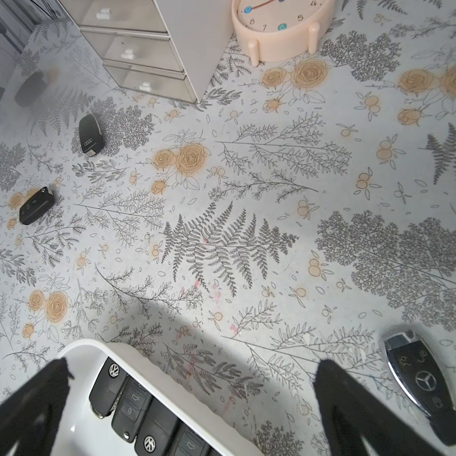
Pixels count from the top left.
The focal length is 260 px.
Q: What's the fingertip-to-target distance if the target is the black car key located at [135, 399]? Report lengths in millimetres. Tell me briefly.
A: From the end effector fingertips to the black car key located at [135, 399] it is 215mm.
